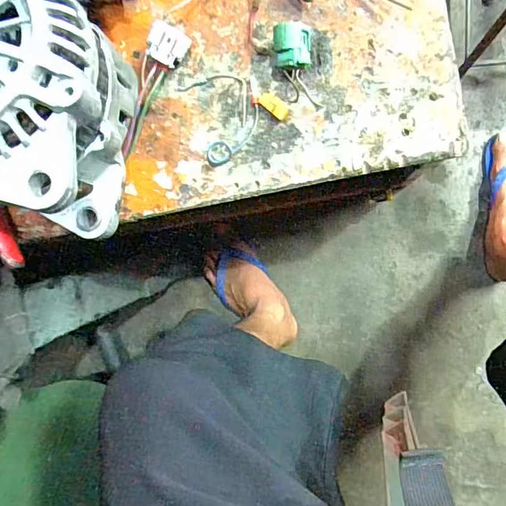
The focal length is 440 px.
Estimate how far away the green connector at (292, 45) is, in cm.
31.8
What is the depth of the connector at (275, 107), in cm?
33.0
